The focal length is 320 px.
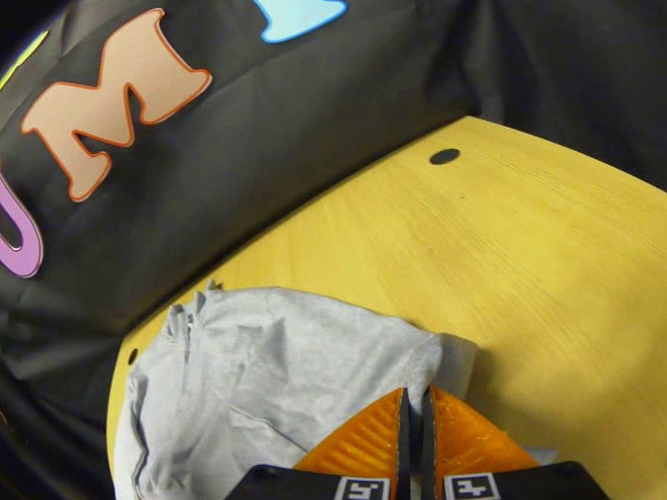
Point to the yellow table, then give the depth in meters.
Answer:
(584, 271), 0.216 meters

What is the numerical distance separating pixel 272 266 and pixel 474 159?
1.312 ft

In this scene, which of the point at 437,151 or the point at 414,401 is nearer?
the point at 414,401

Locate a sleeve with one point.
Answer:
[453,359]

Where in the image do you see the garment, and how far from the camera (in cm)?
[244, 379], 34.3 cm

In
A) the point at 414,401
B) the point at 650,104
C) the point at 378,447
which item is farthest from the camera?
the point at 650,104

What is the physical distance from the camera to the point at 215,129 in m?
0.546

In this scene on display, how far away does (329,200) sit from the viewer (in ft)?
2.045

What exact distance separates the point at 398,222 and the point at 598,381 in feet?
1.117

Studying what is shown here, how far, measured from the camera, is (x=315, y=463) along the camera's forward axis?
7.6cm

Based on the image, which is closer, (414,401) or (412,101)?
(414,401)

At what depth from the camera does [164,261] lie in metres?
0.664

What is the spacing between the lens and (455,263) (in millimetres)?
318

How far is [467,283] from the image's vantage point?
0.944 ft

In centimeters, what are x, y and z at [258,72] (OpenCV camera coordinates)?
(-17.1, -38.6, 50.5)

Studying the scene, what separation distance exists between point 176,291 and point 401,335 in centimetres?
65.6

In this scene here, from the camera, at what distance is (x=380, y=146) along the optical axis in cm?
63.7

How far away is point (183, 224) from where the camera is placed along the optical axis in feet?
2.074

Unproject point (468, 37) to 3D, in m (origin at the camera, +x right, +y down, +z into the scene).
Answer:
(0.268, -0.576, 0.516)

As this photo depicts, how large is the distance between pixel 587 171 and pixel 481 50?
485 millimetres
